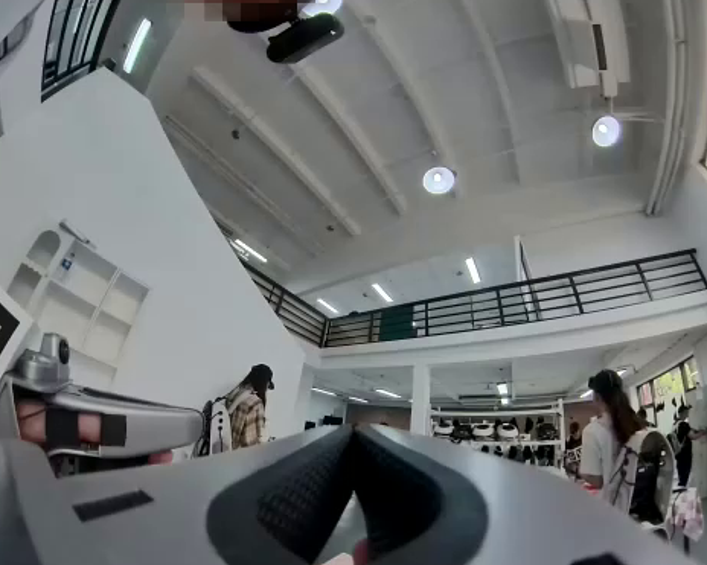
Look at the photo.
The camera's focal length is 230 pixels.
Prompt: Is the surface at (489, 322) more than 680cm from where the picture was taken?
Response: No

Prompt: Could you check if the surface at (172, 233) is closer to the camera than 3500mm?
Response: Yes

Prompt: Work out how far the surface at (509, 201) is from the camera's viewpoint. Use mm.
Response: 4247

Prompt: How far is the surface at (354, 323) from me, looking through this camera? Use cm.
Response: 507.8

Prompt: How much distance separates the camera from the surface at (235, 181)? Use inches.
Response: 212.8

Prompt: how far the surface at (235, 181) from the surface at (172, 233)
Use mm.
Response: 4457

